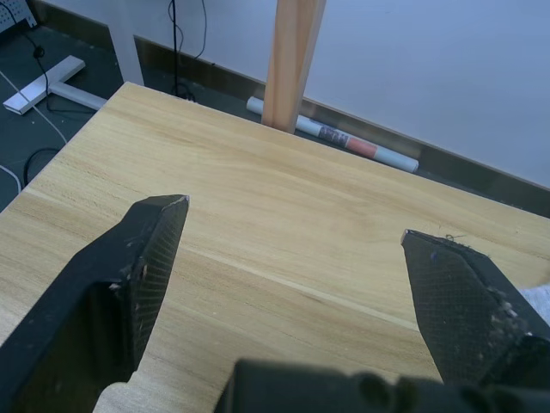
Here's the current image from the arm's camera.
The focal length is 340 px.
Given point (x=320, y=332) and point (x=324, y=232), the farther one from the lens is point (x=324, y=232).
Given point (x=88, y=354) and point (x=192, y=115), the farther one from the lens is point (x=192, y=115).
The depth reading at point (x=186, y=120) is 26.3 cm.
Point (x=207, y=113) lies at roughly 26.7 cm from the camera.
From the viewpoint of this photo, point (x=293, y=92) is 24.3 cm away.
